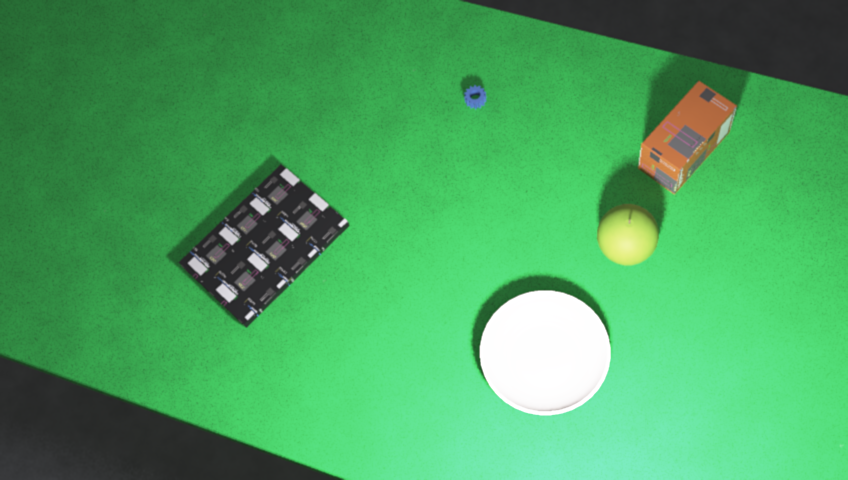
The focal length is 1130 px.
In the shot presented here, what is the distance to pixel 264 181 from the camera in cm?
161.6

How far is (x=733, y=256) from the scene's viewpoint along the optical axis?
1.51 metres

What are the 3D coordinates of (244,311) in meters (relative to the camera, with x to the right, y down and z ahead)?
(-0.245, 0.097, 1.541)

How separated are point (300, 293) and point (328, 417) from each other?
181 mm

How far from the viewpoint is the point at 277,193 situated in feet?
5.27

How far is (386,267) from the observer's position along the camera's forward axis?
1.56m

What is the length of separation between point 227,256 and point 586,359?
51.4 centimetres

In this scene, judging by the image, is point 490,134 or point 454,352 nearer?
point 454,352

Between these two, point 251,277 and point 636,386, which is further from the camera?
point 251,277

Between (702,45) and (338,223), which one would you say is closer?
(338,223)

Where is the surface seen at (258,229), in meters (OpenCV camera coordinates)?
(-0.232, -0.015, 1.588)

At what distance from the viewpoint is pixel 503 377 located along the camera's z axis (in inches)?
57.65

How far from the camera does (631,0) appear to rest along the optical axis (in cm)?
257.9

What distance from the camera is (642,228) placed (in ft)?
4.79

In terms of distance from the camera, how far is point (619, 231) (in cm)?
146.2

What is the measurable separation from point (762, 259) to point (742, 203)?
84mm

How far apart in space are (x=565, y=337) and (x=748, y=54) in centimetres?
125.5
